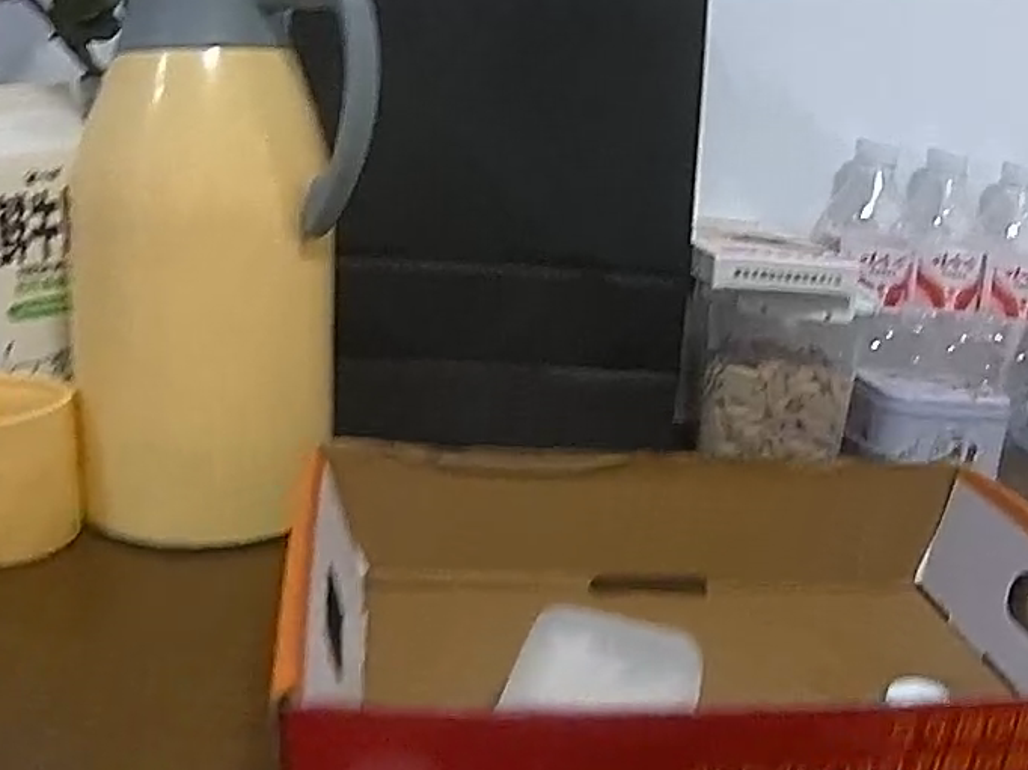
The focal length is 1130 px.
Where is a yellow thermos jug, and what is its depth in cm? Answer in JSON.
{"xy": [205, 275], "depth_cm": 52.2}
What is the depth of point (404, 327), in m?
0.688
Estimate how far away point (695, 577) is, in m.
0.551
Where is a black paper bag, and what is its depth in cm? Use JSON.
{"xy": [516, 199], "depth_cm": 66.6}
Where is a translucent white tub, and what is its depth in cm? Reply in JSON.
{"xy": [600, 657], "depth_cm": 37.0}
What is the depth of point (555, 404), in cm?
70.8
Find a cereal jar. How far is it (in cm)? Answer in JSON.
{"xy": [771, 366], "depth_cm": 69.8}
